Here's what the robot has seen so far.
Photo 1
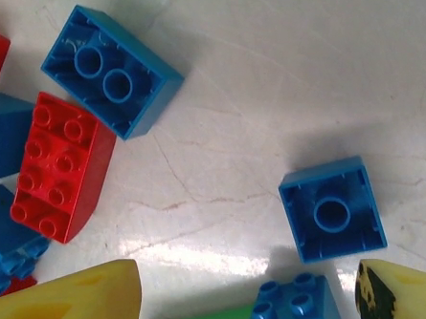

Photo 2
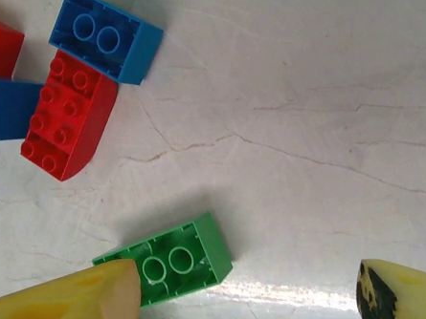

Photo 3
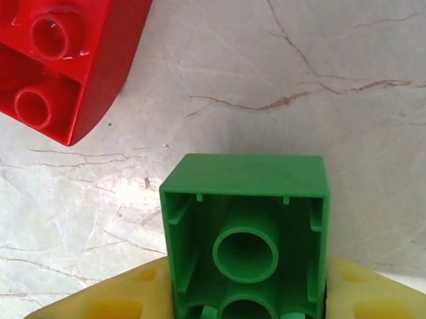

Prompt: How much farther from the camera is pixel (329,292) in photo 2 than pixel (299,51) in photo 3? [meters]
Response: 0.094

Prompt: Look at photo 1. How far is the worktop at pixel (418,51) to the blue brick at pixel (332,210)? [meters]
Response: 0.069

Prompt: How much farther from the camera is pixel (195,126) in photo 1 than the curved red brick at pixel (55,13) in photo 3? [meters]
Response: 0.094

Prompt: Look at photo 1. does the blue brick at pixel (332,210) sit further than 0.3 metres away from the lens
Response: no

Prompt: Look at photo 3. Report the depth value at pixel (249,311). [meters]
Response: 0.083

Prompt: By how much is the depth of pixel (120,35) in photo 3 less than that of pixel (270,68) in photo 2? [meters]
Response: 0.095

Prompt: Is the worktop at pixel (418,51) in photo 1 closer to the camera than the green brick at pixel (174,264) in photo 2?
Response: yes

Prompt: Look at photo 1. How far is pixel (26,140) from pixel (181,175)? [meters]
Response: 0.076

